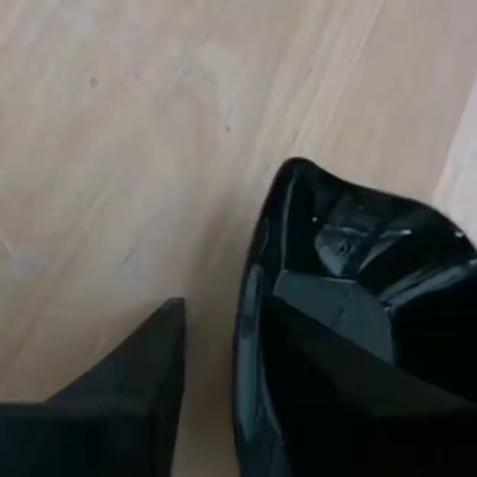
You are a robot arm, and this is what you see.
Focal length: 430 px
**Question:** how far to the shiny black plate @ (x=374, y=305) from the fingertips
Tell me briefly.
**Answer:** Around 4.1 cm, I'd say.

